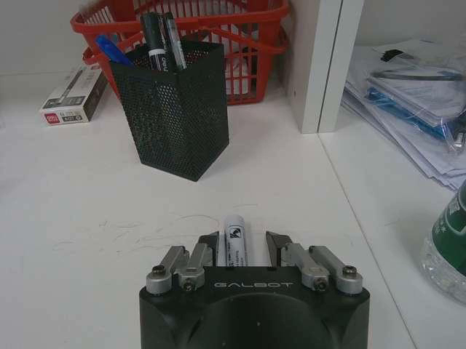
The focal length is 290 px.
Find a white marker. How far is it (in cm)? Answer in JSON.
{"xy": [235, 239], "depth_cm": 20.4}
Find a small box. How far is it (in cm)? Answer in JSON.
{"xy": [73, 102], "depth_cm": 35.8}
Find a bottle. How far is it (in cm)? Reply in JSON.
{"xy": [444, 250], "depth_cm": 17.0}
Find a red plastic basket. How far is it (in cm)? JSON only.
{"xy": [248, 29], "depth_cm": 29.9}
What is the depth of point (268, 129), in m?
0.328
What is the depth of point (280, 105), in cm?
36.7
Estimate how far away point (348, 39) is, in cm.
25.2
